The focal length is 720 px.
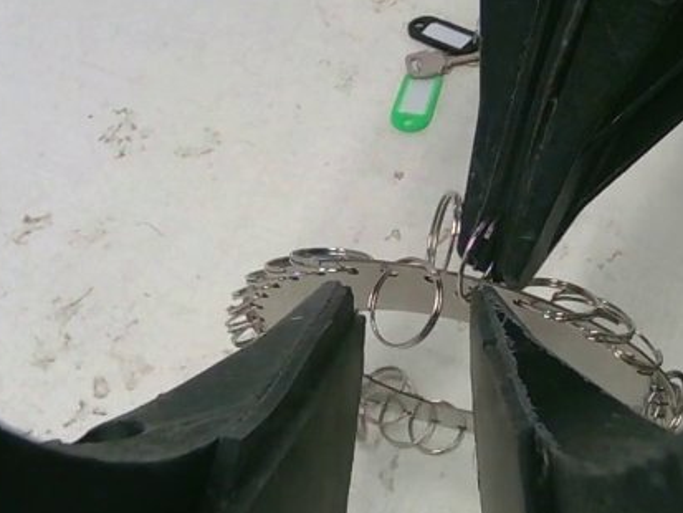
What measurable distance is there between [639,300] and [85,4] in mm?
394

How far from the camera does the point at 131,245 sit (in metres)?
0.37

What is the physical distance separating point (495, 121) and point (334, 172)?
8.82 inches

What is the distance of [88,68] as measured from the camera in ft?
1.47

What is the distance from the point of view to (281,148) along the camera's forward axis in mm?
390

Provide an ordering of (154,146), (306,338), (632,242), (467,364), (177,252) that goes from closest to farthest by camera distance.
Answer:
1. (306,338)
2. (467,364)
3. (632,242)
4. (177,252)
5. (154,146)

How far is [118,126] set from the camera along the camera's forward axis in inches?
16.39

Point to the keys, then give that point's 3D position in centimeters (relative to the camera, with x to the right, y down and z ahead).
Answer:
(429, 75), at (5.1, -10.4, 40.4)

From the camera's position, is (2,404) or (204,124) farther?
(204,124)

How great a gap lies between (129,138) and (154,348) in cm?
13.4

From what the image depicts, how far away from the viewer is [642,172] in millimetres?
348

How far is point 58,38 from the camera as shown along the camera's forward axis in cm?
46.6

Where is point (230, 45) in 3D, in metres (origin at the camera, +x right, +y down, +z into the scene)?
(-0.066, -0.129, 0.443)

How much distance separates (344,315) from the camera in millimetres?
130

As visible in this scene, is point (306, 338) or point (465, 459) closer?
point (306, 338)

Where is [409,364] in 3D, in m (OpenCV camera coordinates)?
(0.030, 0.046, 0.311)

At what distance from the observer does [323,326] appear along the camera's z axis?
117mm
